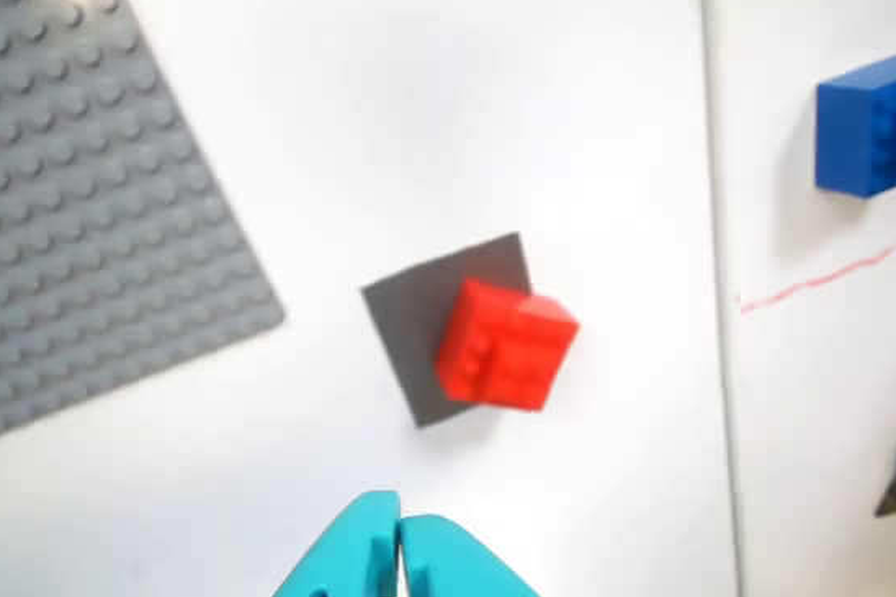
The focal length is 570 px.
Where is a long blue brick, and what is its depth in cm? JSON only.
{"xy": [887, 118], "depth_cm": 13.9}
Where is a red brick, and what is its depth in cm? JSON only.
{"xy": [504, 345], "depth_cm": 14.5}
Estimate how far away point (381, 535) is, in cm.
10.9
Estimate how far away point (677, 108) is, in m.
0.148
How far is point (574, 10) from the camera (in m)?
0.133
